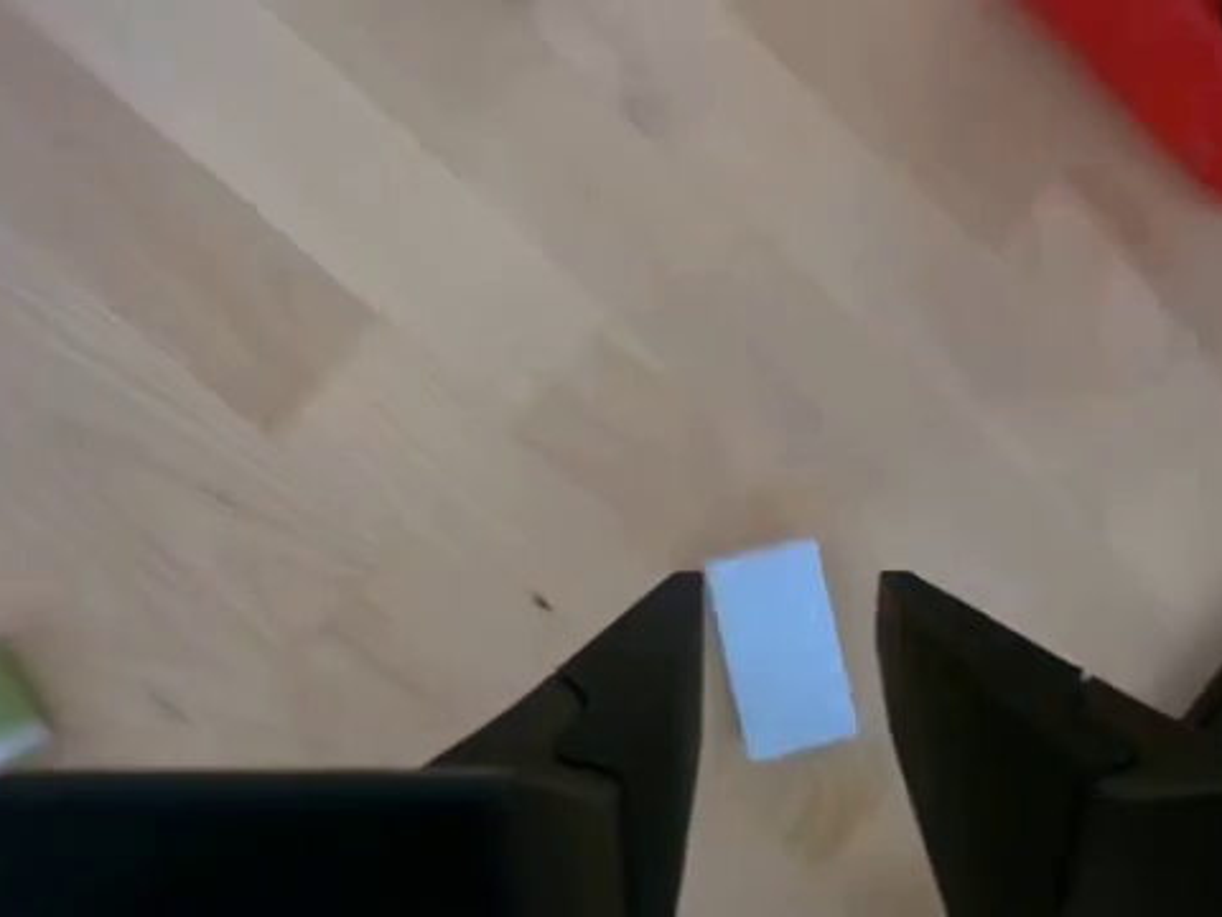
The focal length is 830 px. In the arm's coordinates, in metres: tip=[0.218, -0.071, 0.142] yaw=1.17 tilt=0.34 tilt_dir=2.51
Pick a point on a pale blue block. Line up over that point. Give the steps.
Pale blue block: pixel (770, 597)
Spot straight below the gripper: (705, 512)
Gap right in the image ≈ 0.018 m
Gap up in the image ≈ -0.025 m
Image right, in the arm's axes = (cos(yaw), sin(yaw)) = (cos(1.17), sin(1.17)) = (0.390, 0.921)
Image up, in the arm's axes = (-sin(yaw), cos(yaw)) = (-0.921, 0.390)
Move = gap right · image right + gap up · image up = 0.018 · (0.390, 0.921) + (-0.025) · (-0.921, 0.390) = (0.030, 0.007) m
Target = tip + move = (0.218, -0.071) + (0.030, 0.007) = (0.248, -0.064) m
Distance to move = √(0.030² + 0.007²) = 0.031 m
Lined up before moving (within 0.02 m)? 0.031 ≥ 0.02, so no
